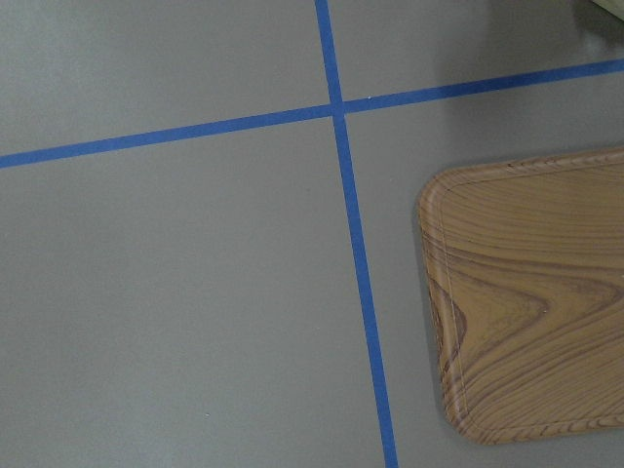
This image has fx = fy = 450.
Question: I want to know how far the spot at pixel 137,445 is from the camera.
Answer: Somewhere near 368 millimeters.

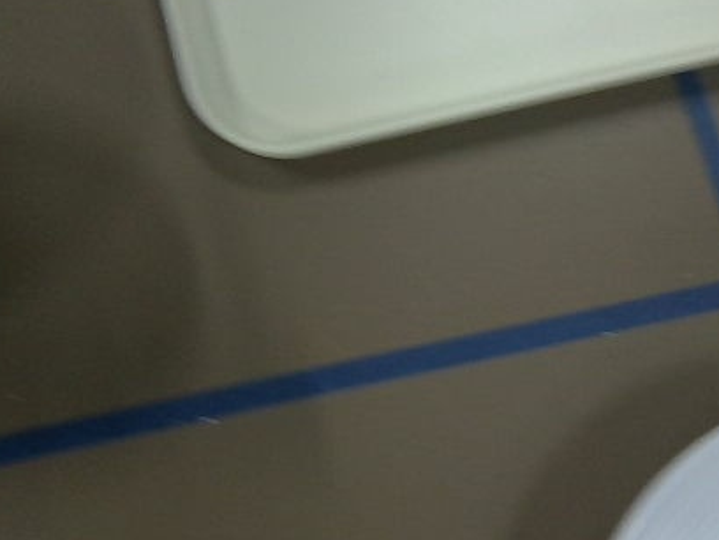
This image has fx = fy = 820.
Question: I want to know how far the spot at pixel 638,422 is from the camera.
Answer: Somewhere near 269 millimeters.

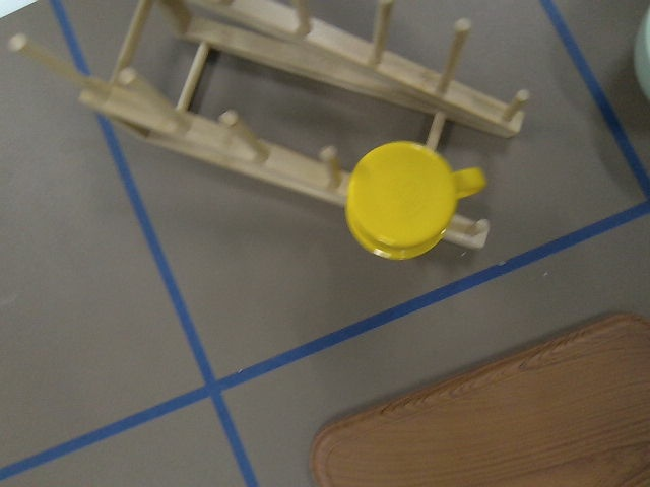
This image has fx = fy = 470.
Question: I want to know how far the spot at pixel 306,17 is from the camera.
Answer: Somewhere near 334 millimeters.

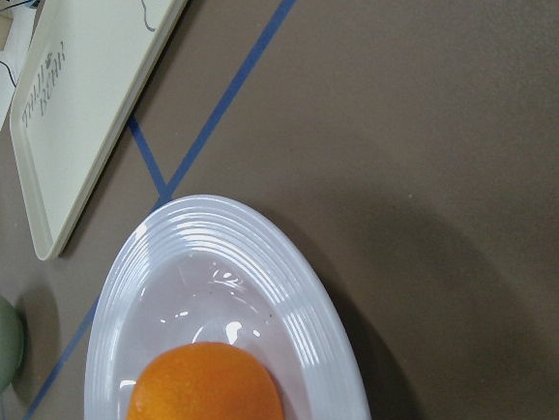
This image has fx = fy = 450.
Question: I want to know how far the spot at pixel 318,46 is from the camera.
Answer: Somewhere near 226 millimeters.

